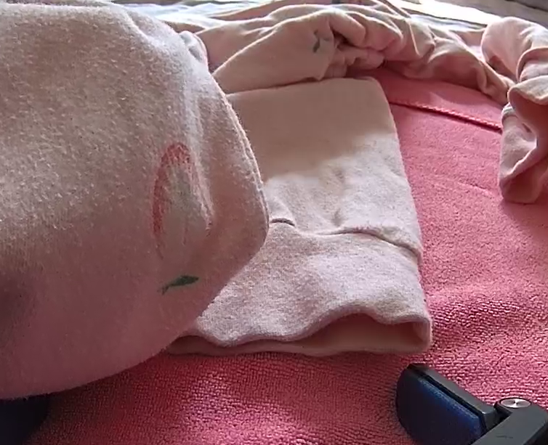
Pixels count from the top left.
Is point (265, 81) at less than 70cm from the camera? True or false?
true

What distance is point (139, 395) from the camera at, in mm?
about 136mm

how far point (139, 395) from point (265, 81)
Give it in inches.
about 7.1in

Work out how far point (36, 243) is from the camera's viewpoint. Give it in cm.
about 8.2cm

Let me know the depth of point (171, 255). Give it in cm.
about 10.5cm

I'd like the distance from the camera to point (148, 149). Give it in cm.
about 9.9cm

